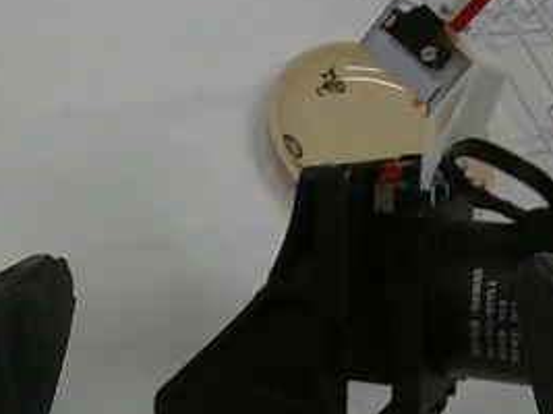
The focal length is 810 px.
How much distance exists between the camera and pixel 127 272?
1.361ft

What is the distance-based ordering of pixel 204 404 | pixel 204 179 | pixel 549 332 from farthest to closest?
pixel 204 179, pixel 204 404, pixel 549 332

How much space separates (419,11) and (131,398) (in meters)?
0.224

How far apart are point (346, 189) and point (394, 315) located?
0.154 ft

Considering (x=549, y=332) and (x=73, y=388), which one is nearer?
(x=549, y=332)

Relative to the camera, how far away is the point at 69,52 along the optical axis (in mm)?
477

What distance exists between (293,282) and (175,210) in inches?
7.86

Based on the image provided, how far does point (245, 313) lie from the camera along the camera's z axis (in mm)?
265

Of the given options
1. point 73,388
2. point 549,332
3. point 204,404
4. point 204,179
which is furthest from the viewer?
point 204,179

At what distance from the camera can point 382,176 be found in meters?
0.247

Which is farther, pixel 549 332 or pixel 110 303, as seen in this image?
pixel 110 303

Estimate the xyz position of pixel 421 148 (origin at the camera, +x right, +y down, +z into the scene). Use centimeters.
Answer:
(9.4, -3.8, 51.6)

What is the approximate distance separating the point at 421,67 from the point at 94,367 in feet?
0.705

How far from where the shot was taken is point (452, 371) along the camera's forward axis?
264 mm

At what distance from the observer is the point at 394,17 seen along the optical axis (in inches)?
10.59

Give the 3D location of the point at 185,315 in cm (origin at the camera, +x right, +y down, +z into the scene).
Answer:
(-4.5, 5.4, 41.1)

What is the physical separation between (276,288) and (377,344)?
0.037 metres

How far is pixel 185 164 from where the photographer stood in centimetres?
46.0

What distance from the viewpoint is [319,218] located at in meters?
0.239

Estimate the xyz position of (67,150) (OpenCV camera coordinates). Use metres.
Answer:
(-0.112, -0.031, 0.443)

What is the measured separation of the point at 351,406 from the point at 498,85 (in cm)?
19.8

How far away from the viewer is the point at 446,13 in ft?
0.860
